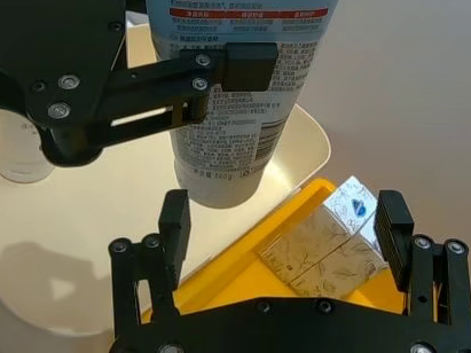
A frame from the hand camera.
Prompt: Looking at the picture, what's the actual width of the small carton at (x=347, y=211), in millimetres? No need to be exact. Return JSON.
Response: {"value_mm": 34}

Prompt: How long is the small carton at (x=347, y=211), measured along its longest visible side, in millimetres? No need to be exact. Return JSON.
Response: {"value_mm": 111}

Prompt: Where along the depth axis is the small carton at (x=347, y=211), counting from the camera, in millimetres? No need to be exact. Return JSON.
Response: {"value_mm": 367}

